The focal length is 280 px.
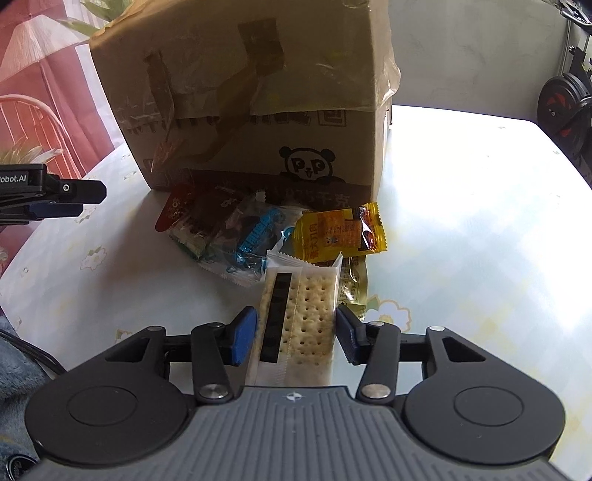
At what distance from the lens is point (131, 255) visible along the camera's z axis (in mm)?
251

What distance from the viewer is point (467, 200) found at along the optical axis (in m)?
0.228

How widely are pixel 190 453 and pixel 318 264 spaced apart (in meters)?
0.162

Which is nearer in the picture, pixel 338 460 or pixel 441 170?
pixel 338 460

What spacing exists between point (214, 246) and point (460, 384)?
20.1 centimetres

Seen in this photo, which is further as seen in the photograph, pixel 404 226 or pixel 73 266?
pixel 73 266

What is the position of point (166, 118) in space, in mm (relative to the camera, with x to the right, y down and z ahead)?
(-122, -120, 222)

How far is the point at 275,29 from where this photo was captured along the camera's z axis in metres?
0.136

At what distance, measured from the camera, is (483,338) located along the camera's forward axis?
141mm

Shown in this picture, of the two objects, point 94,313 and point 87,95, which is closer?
point 94,313

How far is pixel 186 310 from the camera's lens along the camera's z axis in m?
0.195

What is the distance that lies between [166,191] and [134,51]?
0.606ft

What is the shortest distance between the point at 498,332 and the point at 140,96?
0.362 m

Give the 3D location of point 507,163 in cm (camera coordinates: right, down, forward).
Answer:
(26.9, -10.3, 26.1)

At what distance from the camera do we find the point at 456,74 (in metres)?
1.112

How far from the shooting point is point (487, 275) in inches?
6.74

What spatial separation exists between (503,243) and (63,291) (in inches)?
17.76

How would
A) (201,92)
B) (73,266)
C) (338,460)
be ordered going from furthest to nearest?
1. (73,266)
2. (201,92)
3. (338,460)

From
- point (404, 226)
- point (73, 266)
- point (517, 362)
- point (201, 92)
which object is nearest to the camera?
point (517, 362)

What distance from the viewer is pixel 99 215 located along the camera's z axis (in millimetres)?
325

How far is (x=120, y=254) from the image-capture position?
0.838 ft

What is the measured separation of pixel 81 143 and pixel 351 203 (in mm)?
629

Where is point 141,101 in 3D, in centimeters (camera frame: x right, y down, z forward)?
(-15.3, -14.4, 21.9)
